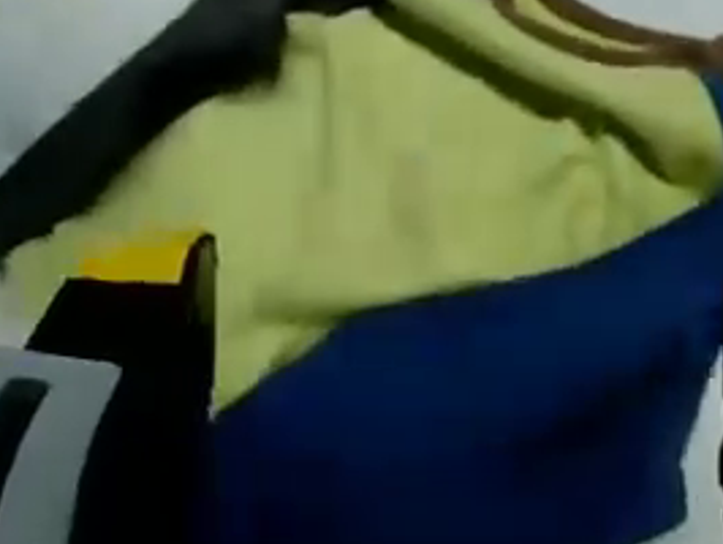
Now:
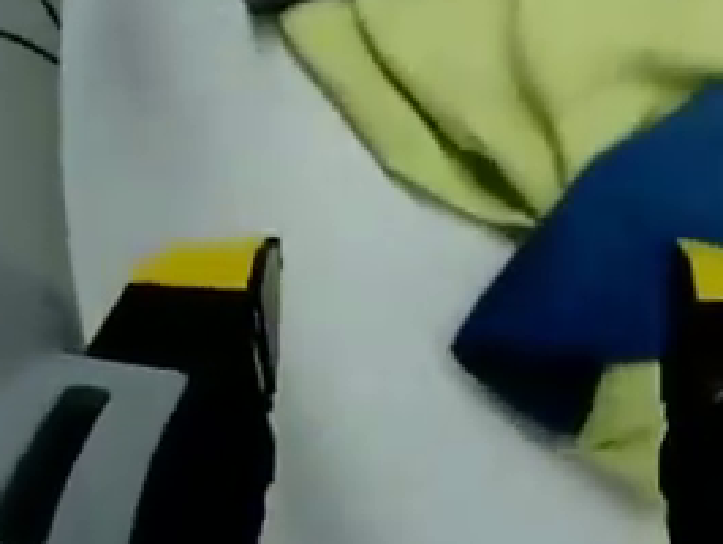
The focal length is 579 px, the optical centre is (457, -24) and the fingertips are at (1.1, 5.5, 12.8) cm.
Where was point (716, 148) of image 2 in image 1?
[350, 394]
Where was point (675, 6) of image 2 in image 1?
[319, 222]
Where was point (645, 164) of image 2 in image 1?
[270, 422]
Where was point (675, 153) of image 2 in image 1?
[303, 406]
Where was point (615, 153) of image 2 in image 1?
[234, 410]
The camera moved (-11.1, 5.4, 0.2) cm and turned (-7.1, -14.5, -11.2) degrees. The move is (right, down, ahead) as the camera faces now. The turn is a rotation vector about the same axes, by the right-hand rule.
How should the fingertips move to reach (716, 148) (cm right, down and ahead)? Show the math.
Match in image 1: (350, 394)
Lens distortion: too large to triangulate
Estimated depth: about 16.7 cm
Right of the camera: about 8.3 cm
Down from the camera: about 5.5 cm
From the fingertips = (right, down, depth) - fingertips = (8.3, 5.5, 16.7) - (1.1, 5.5, 12.8) = (7.2, 0.0, 3.9) cm
Between the fingers? no
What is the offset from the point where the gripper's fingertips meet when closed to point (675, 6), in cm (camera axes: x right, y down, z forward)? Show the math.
Match in image 1: (319, 222)
Lens distortion: too large to triangulate
Estimated depth: about 24.1 cm
Right of the camera: about 9.5 cm
Down from the camera: about 1.3 cm
From the fingertips = (right, down, depth) - fingertips = (9.5, 1.3, 24.1) - (1.1, 5.5, 12.8) = (8.4, -4.2, 11.3) cm
Between the fingers? no
